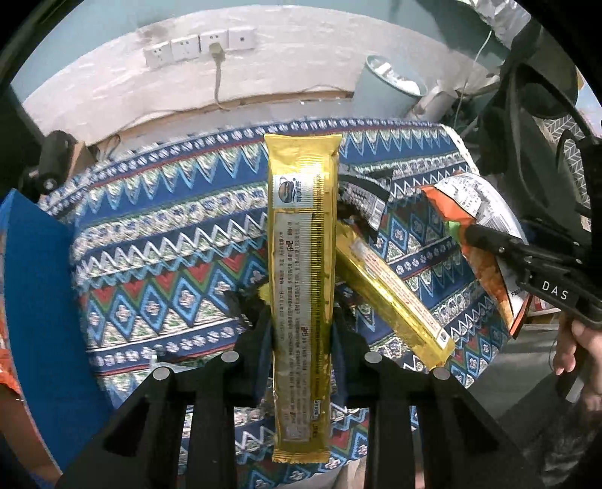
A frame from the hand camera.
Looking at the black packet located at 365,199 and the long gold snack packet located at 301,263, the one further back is the black packet.
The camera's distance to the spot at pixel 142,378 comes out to 16 centimetres.
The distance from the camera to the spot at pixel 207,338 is 19 centimetres.
